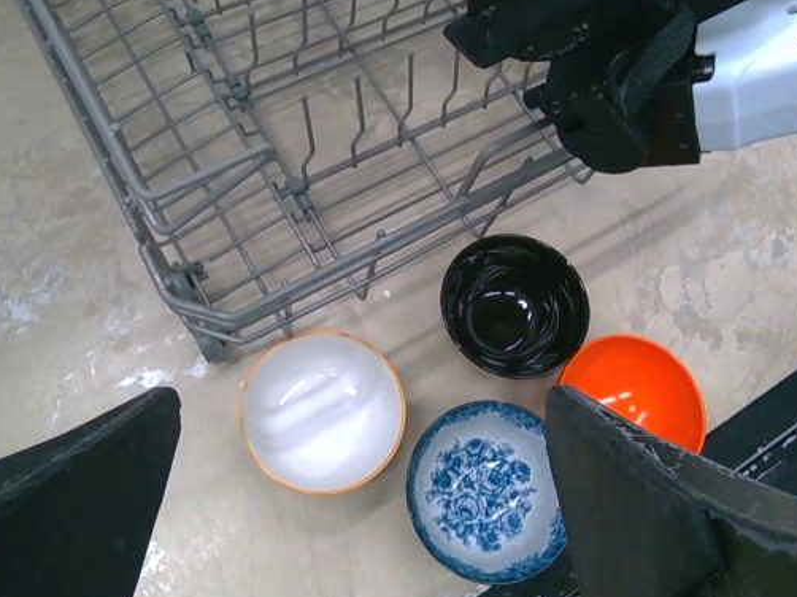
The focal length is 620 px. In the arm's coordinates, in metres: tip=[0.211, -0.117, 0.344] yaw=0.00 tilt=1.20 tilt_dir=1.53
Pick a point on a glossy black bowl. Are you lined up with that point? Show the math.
Glossy black bowl: at (512, 294)
Where the gripper would land if it went straight down: (335, 486)
Offset right in the image ≈ 0.138 m
Offset up in the image ≈ 0.151 m
Image right, in the arm's axes = (cos(yaw), sin(yaw)) = (cos(0.00), sin(0.00)) = (1.000, 0.000)
Image up, in the arm's axes = (-sin(yaw), cos(yaw)) = (0.000, 1.000)
Move = offset right · image right + offset up · image up = 0.138 · (1.000, 0.000) + 0.151 · (0.000, 1.000) = (0.138, 0.151) m
New position = tip + move = (0.211, -0.117) + (0.138, 0.151) = (0.349, 0.034) m
Distance to move = √(0.138² + 0.151²) = 0.205 m
Lined up (within 0.02 m)? 0.205 ≥ 0.02, so no
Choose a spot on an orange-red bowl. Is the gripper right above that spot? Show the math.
Orange-red bowl: at (626, 370)
Where the gripper would land if it went straight down: (335, 486)
Offset right in the image ≈ 0.220 m
Offset up in the image ≈ 0.086 m
Image right, in the arm's axes = (cos(yaw), sin(yaw)) = (cos(0.00), sin(0.00)) = (1.000, 0.000)
Image up, in the arm's axes = (-sin(yaw), cos(yaw)) = (0.000, 1.000)
Move = offset right · image right + offset up · image up = 0.220 · (1.000, 0.000) + 0.086 · (0.000, 1.000) = (0.220, 0.086) m
New position = tip + move = (0.211, -0.117) + (0.220, 0.086) = (0.431, -0.031) m
Distance to move = √(0.220² + 0.086²) = 0.236 m
Lined up (within 0.02 m)? 0.236 ≥ 0.02, so no
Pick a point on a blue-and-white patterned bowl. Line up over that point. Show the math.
Blue-and-white patterned bowl: at (480, 493)
Where the gripper would land if it went straight down: (335, 486)
Offset right in the image ≈ 0.108 m
Offset up in the image ≈ -0.002 m
Image right, in the arm's axes = (cos(yaw), sin(yaw)) = (cos(0.00), sin(0.00)) = (1.000, 0.000)
Image up, in the arm's axes = (-sin(yaw), cos(yaw)) = (0.000, 1.000)
Move = offset right · image right + offset up · image up = 0.108 · (1.000, 0.000) + (-0.002) · (0.000, 1.000) = (0.108, -0.002) m
New position = tip + move = (0.211, -0.117) + (0.108, -0.002) = (0.319, -0.119) m
Distance to move = √(0.108² + (-0.002)²) = 0.108 m
Lined up already (within 0.02 m)? 0.108 ≥ 0.02, so no
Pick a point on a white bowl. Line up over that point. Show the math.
White bowl: at (321, 408)
Where the gripper would land if it went straight down: (335, 486)
Offset right in the image ≈ -0.011 m
Offset up in the image ≈ 0.057 m
Image right, in the arm's axes = (cos(yaw), sin(yaw)) = (cos(0.00), sin(0.00)) = (1.000, 0.000)
Image up, in the arm's axes = (-sin(yaw), cos(yaw)) = (0.000, 1.000)
Move = offset right · image right + offset up · image up = -0.011 · (1.000, 0.000) + 0.057 · (0.000, 1.000) = (-0.011, 0.057) m
New position = tip + move = (0.211, -0.117) + (-0.011, 0.057) = (0.200, -0.060) m
Distance to move = √((-0.011)² + 0.057²) = 0.058 m
Lined up already (within 0.02 m)? 0.058 ≥ 0.02, so no
